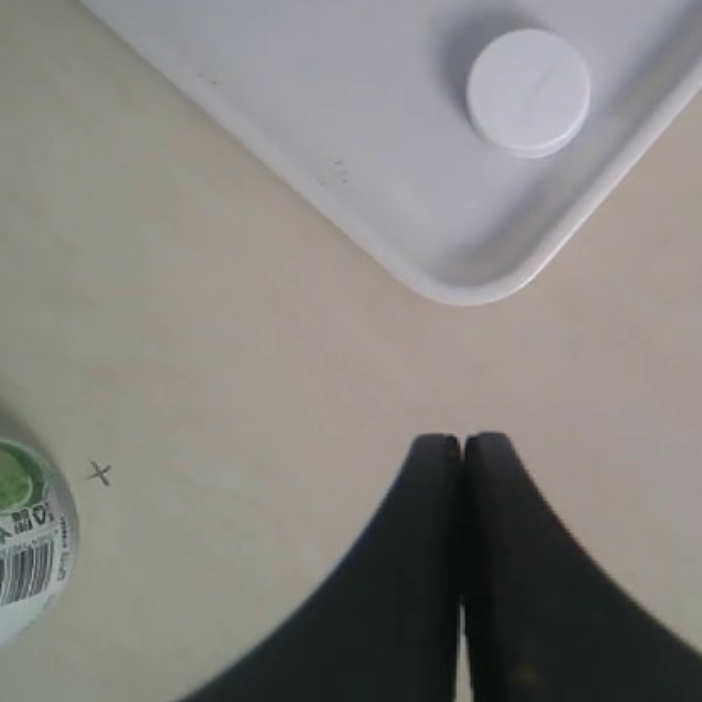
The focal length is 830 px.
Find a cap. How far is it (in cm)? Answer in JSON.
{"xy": [528, 93], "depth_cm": 26.9}
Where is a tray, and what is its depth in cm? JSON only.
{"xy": [257, 32], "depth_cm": 29.1}
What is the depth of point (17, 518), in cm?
26.6
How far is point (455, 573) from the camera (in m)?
0.097
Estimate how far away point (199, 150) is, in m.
0.293
